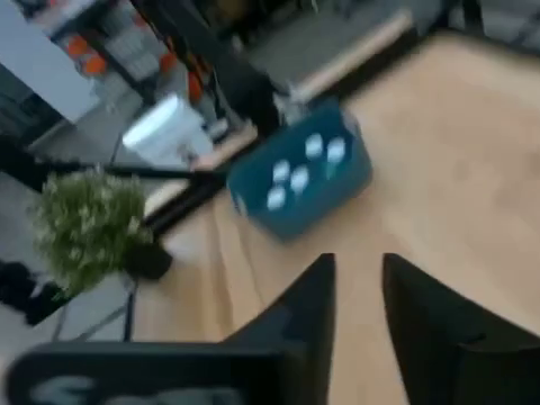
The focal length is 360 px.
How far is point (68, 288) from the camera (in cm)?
51.1
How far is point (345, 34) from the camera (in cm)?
318.8
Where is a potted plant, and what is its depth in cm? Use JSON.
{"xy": [93, 240], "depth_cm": 50.4}
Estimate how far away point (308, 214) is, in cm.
49.9
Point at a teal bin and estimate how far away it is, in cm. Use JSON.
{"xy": [339, 173], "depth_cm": 48.2}
